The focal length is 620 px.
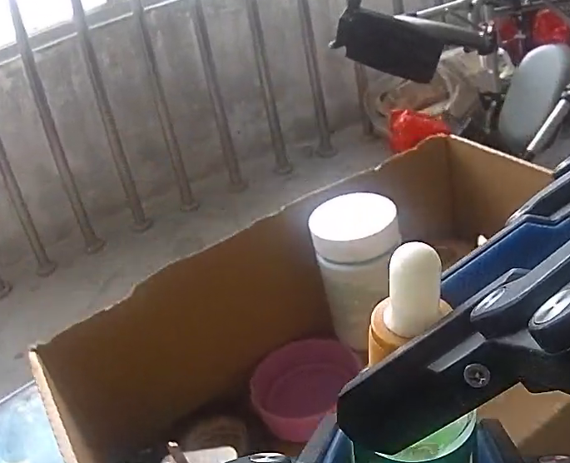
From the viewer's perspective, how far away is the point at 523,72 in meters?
1.051

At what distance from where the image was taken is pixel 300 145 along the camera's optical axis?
171.5cm

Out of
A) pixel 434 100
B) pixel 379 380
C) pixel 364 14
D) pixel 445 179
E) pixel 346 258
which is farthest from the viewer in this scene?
pixel 434 100

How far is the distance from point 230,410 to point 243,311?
0.061 metres

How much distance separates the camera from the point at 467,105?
145.0 centimetres

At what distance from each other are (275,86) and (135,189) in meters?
0.450

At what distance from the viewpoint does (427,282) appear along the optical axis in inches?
4.30

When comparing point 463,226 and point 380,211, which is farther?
point 463,226

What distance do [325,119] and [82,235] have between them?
724 mm

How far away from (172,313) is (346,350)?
10.4cm

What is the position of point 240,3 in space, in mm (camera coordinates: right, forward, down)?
(-132, 1492, -567)

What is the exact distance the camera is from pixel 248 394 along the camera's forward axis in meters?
0.373

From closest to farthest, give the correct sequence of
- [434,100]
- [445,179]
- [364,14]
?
1. [445,179]
2. [364,14]
3. [434,100]

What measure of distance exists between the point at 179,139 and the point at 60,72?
35.8 centimetres

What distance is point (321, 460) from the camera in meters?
0.108

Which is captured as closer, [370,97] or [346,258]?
[346,258]

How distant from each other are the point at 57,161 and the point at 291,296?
1255mm

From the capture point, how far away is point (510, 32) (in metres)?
1.413

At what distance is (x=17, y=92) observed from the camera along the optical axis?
4.559 ft

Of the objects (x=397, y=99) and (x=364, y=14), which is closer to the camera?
(x=364, y=14)

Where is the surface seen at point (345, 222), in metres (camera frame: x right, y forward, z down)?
(0.033, 0.339, -0.005)

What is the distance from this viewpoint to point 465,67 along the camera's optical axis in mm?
1449

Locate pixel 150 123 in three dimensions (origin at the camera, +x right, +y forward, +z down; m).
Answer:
(-0.347, 1.538, -0.271)
